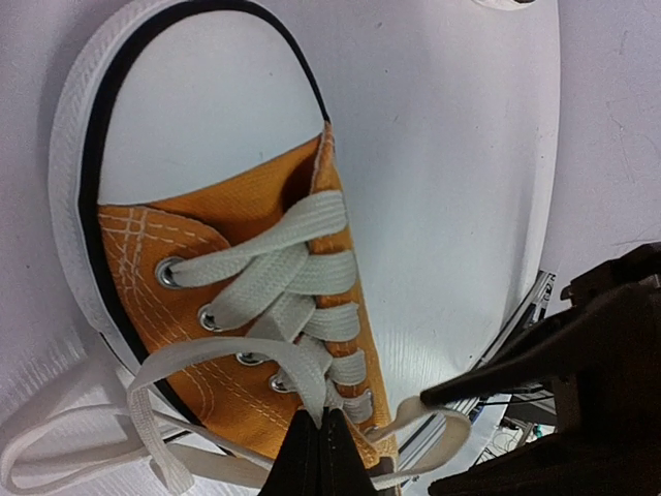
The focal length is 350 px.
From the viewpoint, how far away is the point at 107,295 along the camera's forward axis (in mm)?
74

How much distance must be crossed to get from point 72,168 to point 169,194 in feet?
0.07

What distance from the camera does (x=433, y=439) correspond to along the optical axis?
14.24 inches

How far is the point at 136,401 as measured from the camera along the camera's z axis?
8.9cm

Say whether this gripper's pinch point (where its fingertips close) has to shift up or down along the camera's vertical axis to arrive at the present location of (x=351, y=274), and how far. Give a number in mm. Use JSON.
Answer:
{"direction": "up", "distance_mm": 43}

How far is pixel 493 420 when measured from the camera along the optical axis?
27.00 inches

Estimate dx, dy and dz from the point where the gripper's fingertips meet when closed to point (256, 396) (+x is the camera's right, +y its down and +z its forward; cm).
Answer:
(-2.1, -0.3, 0.9)

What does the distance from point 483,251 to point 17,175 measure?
1.148 feet

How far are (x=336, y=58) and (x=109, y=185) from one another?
113mm

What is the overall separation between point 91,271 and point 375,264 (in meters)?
0.15

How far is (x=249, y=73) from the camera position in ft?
0.23

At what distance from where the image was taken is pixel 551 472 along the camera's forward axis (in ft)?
0.25

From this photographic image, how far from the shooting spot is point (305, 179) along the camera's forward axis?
87 millimetres

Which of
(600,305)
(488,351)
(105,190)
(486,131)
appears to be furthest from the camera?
(488,351)

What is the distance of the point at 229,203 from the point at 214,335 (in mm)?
37

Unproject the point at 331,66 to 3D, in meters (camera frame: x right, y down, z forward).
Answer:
(0.004, -0.075, 0.138)

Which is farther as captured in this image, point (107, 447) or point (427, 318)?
point (427, 318)

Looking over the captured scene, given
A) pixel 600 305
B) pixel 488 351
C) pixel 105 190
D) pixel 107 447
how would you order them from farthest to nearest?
1. pixel 488 351
2. pixel 107 447
3. pixel 600 305
4. pixel 105 190

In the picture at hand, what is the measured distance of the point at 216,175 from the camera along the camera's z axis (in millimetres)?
72

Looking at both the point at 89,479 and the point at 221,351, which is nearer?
the point at 221,351

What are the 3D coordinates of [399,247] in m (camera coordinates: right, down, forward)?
(0.047, 0.003, 0.209)

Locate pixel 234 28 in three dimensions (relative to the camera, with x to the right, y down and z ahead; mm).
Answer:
(-18, -45, 64)

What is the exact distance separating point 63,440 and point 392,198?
19.6 cm

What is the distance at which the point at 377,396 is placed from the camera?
11.2cm

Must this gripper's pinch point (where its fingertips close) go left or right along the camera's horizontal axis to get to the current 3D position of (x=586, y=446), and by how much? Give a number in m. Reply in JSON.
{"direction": "right", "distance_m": 0.099}

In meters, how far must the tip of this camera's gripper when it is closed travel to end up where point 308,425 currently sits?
0.01
